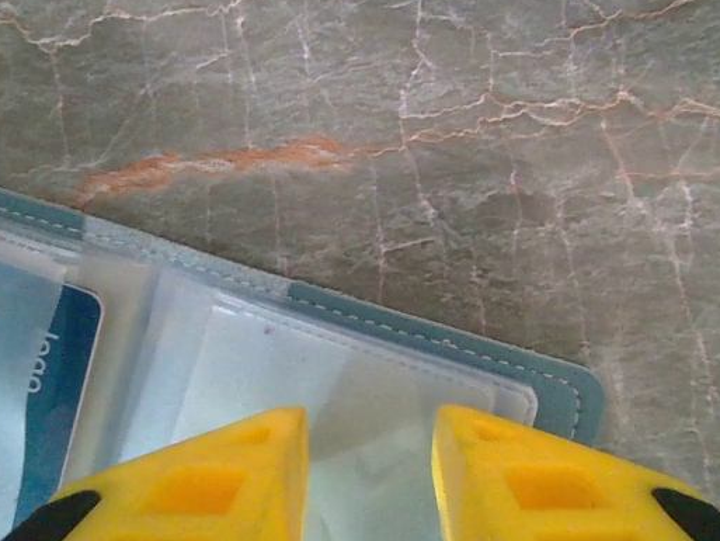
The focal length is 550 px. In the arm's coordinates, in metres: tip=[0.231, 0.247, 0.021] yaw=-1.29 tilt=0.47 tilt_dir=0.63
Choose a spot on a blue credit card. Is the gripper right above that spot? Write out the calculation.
Blue credit card: pixel (63, 359)
Where the gripper would land: (378, 416)
Offset right in the picture ≈ -0.055 m
Offset up in the picture ≈ 0.011 m
Picture right, in the arm's axes = (cos(yaw), sin(yaw)) = (cos(-1.29), sin(-1.29)) = (0.277, -0.961)
Picture up, in the arm's axes = (-sin(yaw), cos(yaw)) = (0.961, 0.277)
Move = offset right * picture right + offset up * picture up = -0.055 * (0.277, -0.961) + 0.011 * (0.961, 0.277) = (-0.005, 0.056) m
Target = tip + move = (0.231, 0.247) + (-0.005, 0.056) = (0.226, 0.303) m
Length of the move = sqrt((-0.005)^2 + 0.056^2) = 0.056 m
Lined up (within 0.02 m)? 0.056 >= 0.02, so no
